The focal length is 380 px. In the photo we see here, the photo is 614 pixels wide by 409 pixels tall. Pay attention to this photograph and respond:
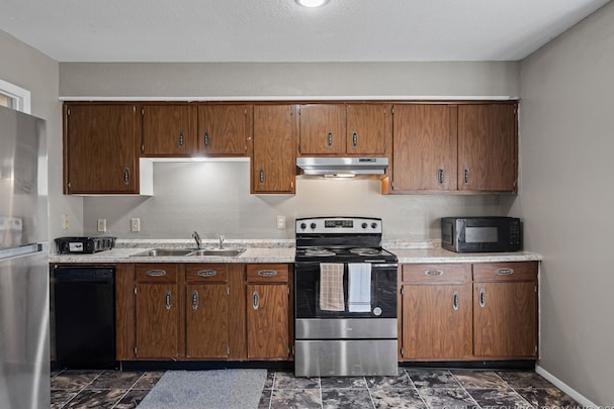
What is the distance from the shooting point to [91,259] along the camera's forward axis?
9.31 feet

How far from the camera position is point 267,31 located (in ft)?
8.54

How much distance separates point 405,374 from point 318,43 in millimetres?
2562

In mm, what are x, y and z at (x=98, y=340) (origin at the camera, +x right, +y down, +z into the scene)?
(-1577, 1034, 2846)

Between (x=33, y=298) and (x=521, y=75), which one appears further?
(x=521, y=75)

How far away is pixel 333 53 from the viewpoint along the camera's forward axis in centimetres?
297

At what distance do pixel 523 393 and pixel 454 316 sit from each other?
0.64 meters

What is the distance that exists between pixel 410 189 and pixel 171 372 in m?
2.39

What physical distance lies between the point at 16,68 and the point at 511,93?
3.79m

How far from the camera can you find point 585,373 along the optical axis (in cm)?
242

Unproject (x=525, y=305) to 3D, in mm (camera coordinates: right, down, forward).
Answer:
(1677, 777, 2920)

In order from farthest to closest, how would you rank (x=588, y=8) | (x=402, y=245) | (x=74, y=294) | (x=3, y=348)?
(x=402, y=245)
(x=74, y=294)
(x=588, y=8)
(x=3, y=348)

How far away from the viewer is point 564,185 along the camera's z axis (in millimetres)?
2610

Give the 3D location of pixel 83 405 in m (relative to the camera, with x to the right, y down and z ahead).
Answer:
(-1.44, 1.30, 2.42)

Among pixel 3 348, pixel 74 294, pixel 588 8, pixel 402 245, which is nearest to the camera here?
pixel 3 348

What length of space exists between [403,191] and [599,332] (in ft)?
5.19

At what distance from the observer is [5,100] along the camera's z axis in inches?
105

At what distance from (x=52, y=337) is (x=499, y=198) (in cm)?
390

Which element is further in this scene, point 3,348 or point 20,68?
point 20,68

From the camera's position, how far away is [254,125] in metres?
3.14

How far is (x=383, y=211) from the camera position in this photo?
3465 millimetres

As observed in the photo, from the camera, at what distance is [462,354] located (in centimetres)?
290

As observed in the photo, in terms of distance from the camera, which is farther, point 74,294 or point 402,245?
point 402,245
